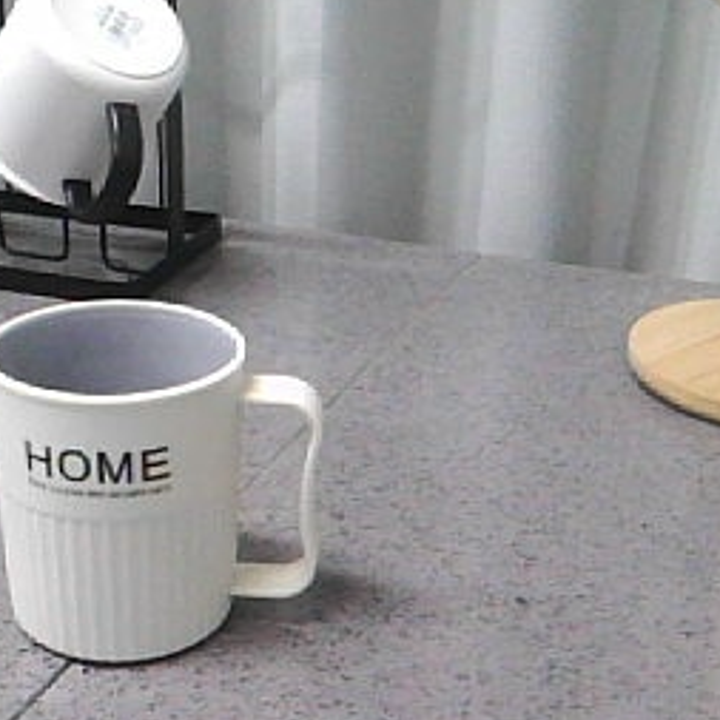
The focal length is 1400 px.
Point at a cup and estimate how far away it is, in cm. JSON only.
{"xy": [138, 405], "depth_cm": 40.3}
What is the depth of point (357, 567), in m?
0.507
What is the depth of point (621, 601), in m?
0.486
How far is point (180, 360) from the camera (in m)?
0.464
